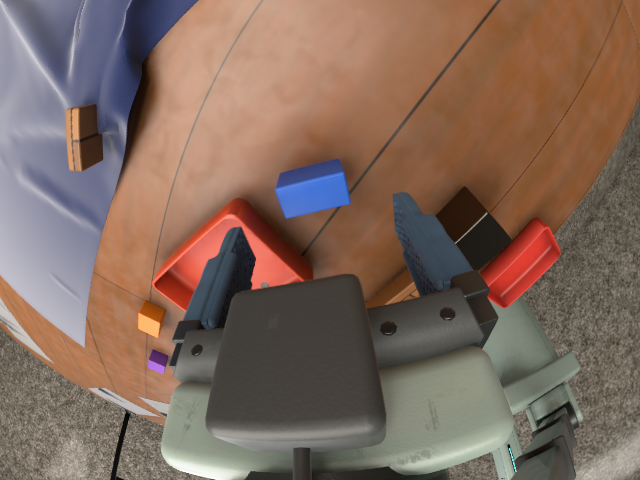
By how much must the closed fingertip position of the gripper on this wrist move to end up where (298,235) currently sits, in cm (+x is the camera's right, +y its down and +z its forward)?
(-2.0, 0.3, 7.6)

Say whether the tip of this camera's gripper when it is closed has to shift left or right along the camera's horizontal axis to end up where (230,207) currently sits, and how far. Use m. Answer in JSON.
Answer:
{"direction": "left", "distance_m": 0.070}

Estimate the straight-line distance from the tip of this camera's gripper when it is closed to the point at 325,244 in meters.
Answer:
0.084

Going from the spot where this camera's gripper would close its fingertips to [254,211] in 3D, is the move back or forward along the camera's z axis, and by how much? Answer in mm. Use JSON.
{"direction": "forward", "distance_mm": 49}

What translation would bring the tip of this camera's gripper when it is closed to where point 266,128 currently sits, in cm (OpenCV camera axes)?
(-4.0, -7.7, 1.7)

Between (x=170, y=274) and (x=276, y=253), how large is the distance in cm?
14.4

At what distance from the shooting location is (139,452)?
3.638ft

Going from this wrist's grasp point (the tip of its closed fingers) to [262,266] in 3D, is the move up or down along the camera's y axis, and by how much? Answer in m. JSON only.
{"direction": "down", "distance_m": 0.034}

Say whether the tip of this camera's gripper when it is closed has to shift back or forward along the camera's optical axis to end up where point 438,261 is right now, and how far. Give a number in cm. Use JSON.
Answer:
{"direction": "back", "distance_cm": 6.4}

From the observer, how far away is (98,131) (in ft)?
0.435

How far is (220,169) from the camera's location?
0.192 m

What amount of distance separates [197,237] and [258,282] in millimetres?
92

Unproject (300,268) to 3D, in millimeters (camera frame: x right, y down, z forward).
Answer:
(-18, 26, 227)

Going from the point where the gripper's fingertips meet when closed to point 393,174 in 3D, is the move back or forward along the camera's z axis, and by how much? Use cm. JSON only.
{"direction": "forward", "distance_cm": 4.3}

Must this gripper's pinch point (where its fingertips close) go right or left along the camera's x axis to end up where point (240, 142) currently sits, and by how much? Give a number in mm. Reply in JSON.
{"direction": "left", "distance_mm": 61}

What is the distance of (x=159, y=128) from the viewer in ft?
0.543

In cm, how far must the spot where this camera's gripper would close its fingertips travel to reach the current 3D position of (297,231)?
7.6

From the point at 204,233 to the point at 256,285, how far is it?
0.098m

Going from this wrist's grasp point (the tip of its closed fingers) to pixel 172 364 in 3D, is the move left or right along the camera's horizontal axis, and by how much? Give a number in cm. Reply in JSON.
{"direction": "left", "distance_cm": 5.7}

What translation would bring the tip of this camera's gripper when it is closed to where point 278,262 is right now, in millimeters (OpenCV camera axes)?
(-41, 30, 90)
